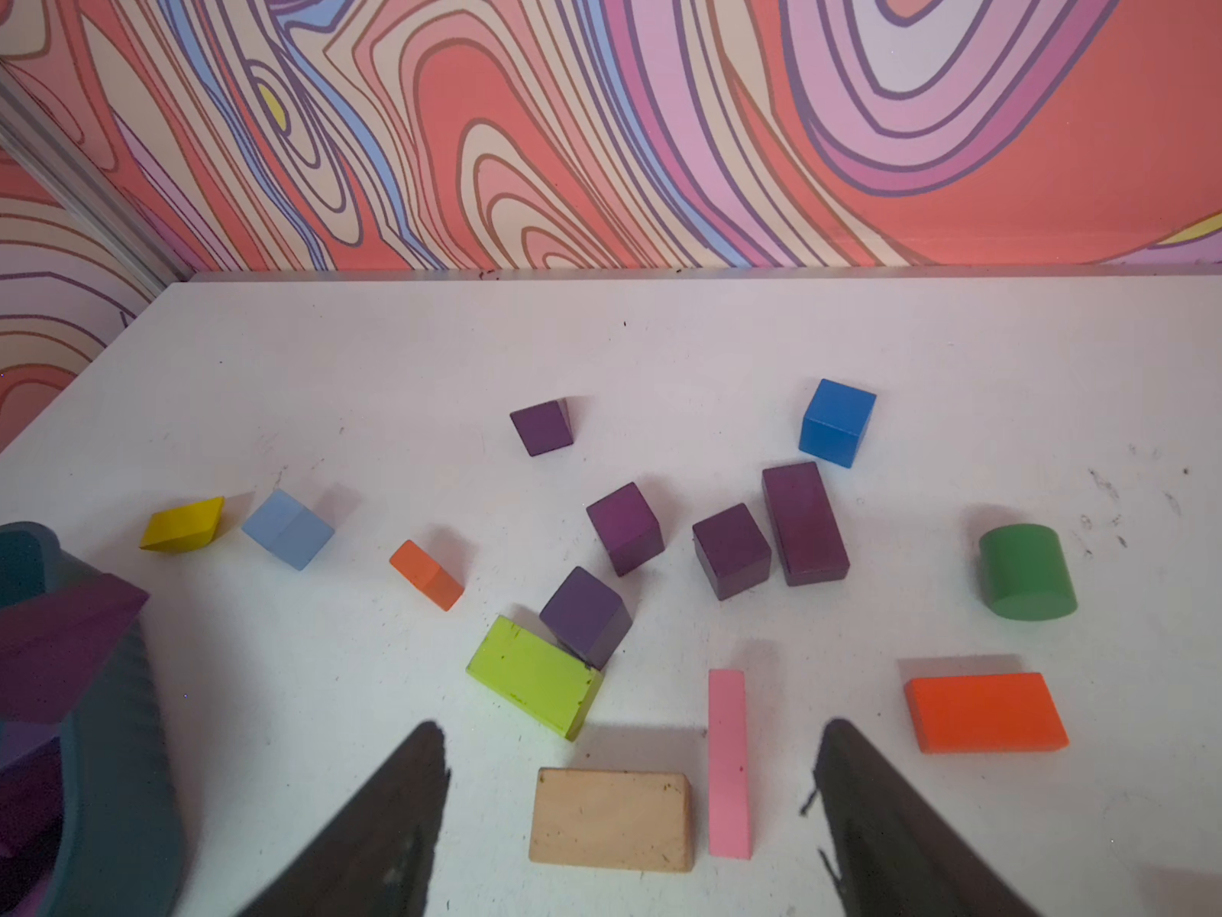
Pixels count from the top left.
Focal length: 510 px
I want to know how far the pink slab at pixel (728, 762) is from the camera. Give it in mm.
Around 202 mm
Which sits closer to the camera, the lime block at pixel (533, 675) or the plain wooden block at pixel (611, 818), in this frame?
The plain wooden block
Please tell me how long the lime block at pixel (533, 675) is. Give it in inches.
Around 2.5 in
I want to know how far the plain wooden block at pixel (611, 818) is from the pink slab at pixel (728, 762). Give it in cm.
Around 4.9 cm
